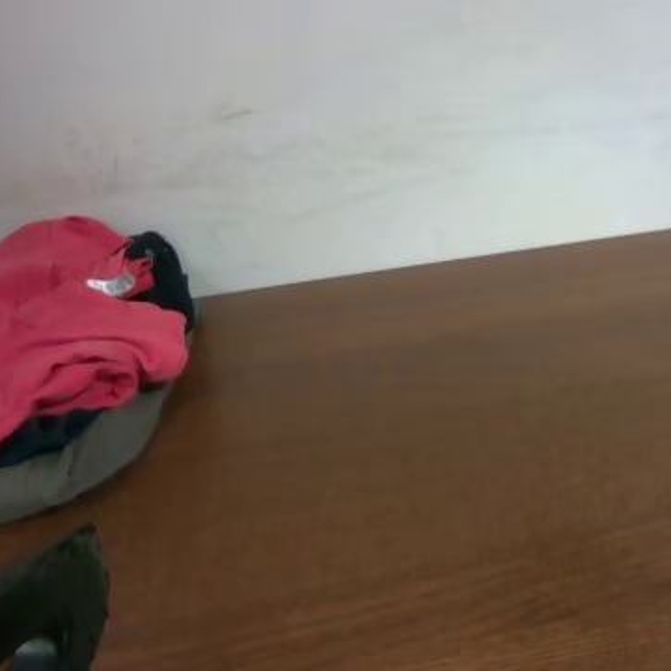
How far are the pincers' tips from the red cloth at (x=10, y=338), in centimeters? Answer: Close to 40.5 centimeters.
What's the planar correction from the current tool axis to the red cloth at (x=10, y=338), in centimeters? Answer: The in-plane displacement from the gripper axis to the red cloth at (x=10, y=338) amounts to 26.4 centimeters to the left and 10.6 centimeters down.
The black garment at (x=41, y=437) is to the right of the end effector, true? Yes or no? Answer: No.
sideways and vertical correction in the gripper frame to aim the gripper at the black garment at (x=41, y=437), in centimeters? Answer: Go 21.0 centimeters to the left and 13.4 centimeters down.
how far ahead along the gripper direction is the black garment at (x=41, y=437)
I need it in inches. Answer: Still 8.5 inches.
